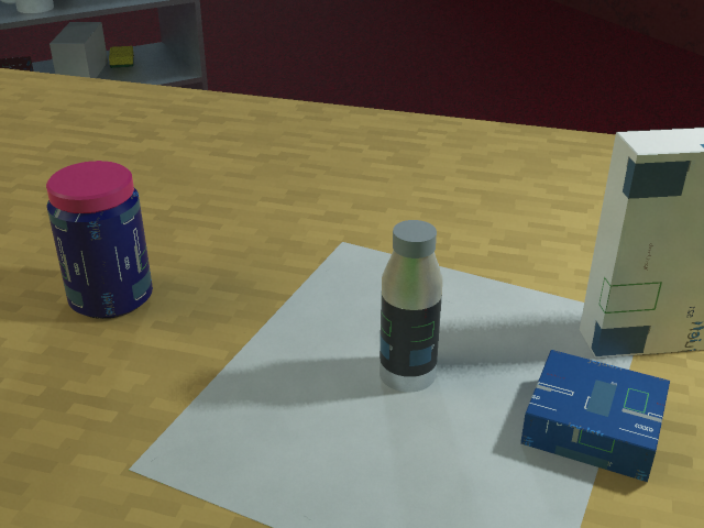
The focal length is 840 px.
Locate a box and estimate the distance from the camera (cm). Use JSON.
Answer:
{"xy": [596, 414], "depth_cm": 56.8}

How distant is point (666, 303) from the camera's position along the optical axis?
0.641m

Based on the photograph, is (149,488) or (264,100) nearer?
(149,488)

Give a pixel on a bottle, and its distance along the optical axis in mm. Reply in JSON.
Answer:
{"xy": [410, 308], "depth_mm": 588}

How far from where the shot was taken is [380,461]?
1.873 feet

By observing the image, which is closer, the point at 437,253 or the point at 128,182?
the point at 128,182

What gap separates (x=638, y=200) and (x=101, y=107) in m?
0.745

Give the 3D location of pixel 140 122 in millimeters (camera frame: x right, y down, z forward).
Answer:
(-264, -176, 1051)

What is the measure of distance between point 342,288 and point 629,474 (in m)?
0.292

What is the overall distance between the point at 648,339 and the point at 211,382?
0.340 metres

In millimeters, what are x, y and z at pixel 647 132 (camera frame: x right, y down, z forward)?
(209, -93, 598)

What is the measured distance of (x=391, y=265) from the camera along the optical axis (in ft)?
1.928

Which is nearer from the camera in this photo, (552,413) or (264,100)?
(552,413)

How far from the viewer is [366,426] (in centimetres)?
59.9

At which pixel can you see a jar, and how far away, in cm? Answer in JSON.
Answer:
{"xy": [99, 239], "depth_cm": 65.9}

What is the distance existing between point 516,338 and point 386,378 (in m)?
0.123

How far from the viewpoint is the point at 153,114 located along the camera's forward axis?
1072 millimetres

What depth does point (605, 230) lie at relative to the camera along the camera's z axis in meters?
0.628

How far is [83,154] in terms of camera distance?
973 mm

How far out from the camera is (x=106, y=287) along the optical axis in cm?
68.4
